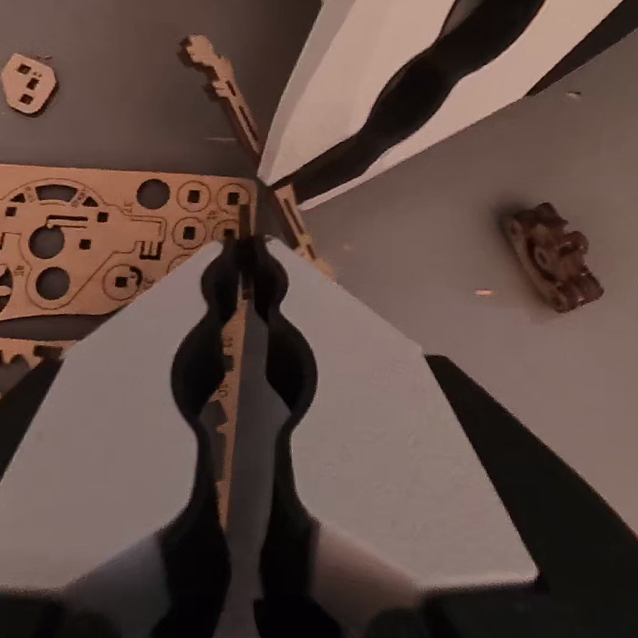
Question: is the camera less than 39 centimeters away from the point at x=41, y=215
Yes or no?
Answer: yes

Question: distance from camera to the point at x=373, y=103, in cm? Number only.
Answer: 13.9

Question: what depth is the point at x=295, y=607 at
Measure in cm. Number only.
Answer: 16.3

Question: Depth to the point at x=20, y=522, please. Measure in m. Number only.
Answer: 0.068

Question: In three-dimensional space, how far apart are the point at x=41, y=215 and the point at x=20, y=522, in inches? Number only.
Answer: 5.3

